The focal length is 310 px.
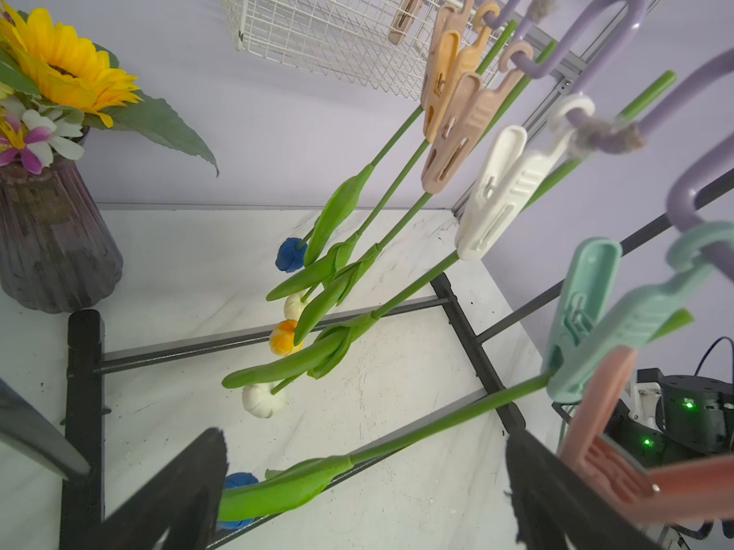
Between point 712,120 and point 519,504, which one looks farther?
point 712,120

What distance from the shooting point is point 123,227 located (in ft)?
1.43

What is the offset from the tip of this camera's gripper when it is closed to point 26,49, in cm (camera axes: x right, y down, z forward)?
(-20.9, -17.8, 9.2)

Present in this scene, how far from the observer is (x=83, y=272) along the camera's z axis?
332mm

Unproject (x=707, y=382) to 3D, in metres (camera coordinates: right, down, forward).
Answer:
(0.382, 0.112, 0.344)

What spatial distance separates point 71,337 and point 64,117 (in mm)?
220

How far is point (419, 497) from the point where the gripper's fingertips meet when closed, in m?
0.41

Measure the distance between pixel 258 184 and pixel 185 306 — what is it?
0.24 metres

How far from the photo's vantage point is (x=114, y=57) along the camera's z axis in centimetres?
24.6

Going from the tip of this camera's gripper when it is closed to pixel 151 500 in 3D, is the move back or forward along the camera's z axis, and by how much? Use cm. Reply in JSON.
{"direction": "back", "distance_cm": 3.0}

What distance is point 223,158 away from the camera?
0.48m

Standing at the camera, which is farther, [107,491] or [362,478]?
[362,478]

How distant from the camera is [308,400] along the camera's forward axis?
0.42m

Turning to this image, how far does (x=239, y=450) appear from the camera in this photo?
36.0cm

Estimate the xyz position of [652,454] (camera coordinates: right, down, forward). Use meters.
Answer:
(0.341, 0.200, 0.367)

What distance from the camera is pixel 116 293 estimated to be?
387mm

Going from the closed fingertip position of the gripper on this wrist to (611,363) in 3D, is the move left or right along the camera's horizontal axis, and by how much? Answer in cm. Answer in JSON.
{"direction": "right", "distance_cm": 7.1}

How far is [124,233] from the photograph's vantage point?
1.412 feet

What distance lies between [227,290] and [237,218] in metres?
0.14

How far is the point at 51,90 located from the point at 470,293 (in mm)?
693

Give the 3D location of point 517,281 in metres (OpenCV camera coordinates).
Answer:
(0.392, 0.016, 0.803)

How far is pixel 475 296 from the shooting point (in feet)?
2.34

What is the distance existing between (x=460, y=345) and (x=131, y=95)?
583 mm

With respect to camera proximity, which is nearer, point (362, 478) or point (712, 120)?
point (362, 478)

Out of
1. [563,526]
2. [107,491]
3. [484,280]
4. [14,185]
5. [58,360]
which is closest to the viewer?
[563,526]

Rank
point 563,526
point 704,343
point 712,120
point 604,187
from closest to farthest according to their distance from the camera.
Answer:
point 563,526 → point 712,120 → point 704,343 → point 604,187

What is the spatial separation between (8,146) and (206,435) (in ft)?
0.81
